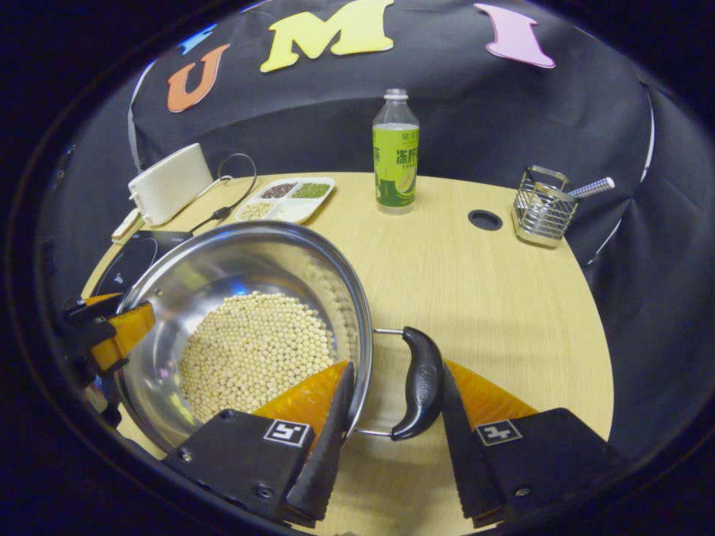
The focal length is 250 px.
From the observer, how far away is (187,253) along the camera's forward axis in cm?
21.9

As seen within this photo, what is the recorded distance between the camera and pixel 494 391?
0.283ft

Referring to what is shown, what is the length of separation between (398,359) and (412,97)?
1.917 feet

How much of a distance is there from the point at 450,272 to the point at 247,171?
669 millimetres

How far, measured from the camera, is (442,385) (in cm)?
10.9

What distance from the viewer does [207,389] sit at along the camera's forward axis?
17.1 centimetres

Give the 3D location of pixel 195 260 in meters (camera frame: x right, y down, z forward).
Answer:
(-0.187, -0.011, 0.227)

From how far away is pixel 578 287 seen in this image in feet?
0.69

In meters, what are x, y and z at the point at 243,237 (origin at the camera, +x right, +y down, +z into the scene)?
(-0.122, -0.037, 0.230)

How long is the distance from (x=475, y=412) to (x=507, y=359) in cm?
14.0

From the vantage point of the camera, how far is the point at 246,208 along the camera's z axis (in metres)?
0.41

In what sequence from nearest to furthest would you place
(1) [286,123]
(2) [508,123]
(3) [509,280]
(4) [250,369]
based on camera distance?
(4) [250,369], (3) [509,280], (2) [508,123], (1) [286,123]

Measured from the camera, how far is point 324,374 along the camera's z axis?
124 millimetres

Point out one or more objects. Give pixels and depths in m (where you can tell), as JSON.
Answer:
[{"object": "wire holder", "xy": [545, 207]}, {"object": "green bottle", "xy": [395, 157], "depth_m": 0.287}, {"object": "wooden table", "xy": [493, 298], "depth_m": 0.228}]

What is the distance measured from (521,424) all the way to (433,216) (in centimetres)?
34.6

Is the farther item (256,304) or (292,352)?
(256,304)

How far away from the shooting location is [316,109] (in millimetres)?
472

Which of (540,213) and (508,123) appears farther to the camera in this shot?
(508,123)
